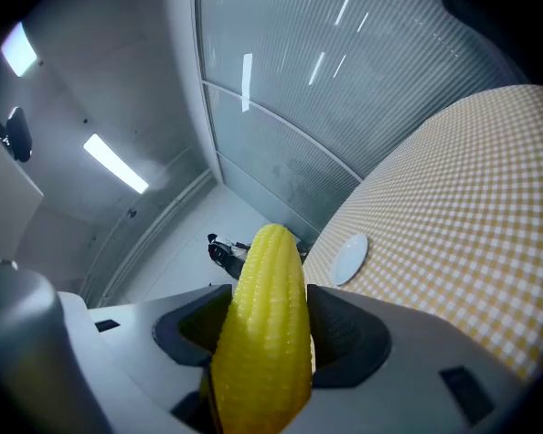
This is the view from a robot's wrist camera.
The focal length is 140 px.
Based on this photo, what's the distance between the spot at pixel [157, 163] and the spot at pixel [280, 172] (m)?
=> 2.61 metres
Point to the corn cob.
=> [265, 338]
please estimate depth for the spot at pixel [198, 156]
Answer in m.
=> 2.51 metres
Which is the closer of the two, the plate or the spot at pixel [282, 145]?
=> the plate
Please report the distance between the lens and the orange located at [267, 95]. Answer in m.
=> I can't find the orange in this picture.
